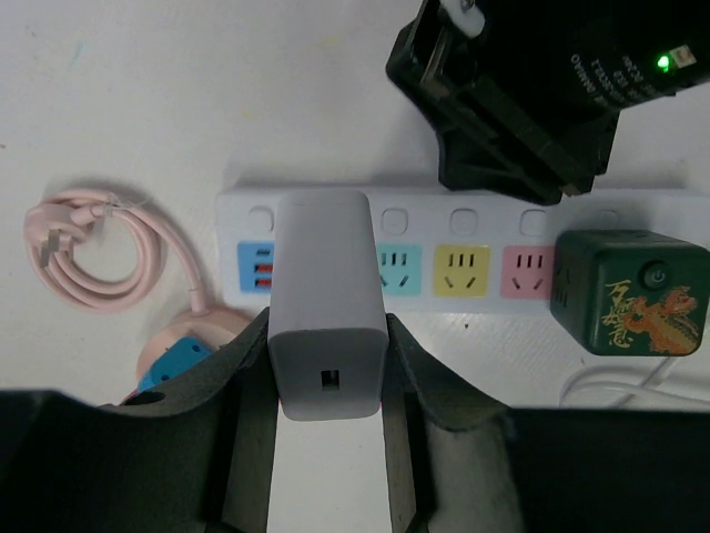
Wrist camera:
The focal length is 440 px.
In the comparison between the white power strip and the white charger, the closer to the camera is the white charger.
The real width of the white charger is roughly 1 inch.
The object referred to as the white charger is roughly 3 inches long.
